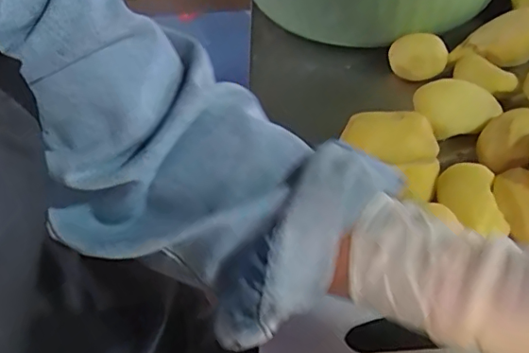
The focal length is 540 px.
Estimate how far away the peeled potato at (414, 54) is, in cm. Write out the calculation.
Edges: (388, 56), (448, 56)
Actual span ≈ 6.7 cm
Span in pixels = 448 - 388 = 60 px
Distance = focal length × actual span / span in pixels = 540 × 6.7 / 60 = 60.3 cm
